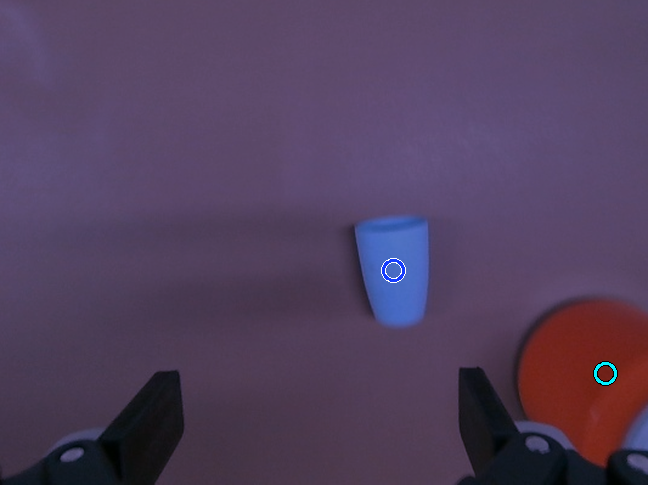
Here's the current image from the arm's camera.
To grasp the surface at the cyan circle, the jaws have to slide right.
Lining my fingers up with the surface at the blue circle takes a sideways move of 5.6 cm right.
